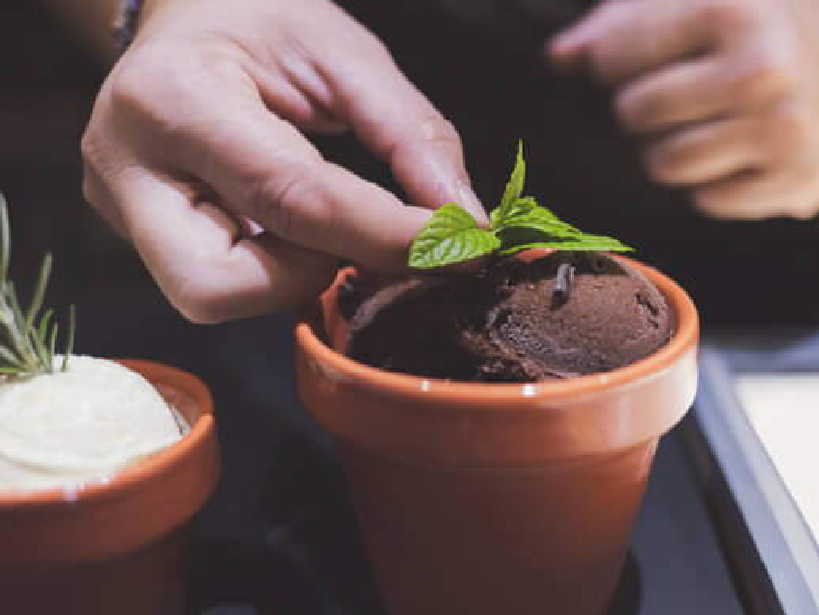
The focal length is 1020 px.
How distant is the ice cream dessert at <508, 302> from the pot lip edge at <509, 391>?
3.8 centimeters
How distant is the point at <528, 478> from the mint sprig at <501, 230>?
6.1 centimeters
How distant is the point at <33, 419> from the point at <215, 296>?
4.7 centimeters
Say which is nearer to the lens: the pot lip edge at <509, 391> or the mint sprig at <501, 230>.
the pot lip edge
depth of the ice cream dessert at <508, 302>
24.5 centimeters
